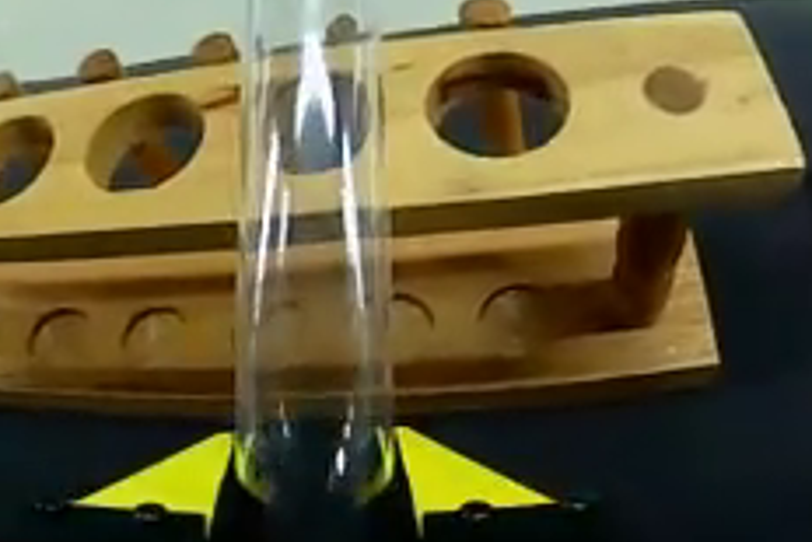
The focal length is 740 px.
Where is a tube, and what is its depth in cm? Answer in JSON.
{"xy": [316, 215], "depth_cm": 9.5}
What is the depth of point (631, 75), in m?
0.11
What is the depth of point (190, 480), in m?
0.09
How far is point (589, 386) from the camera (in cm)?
15.4
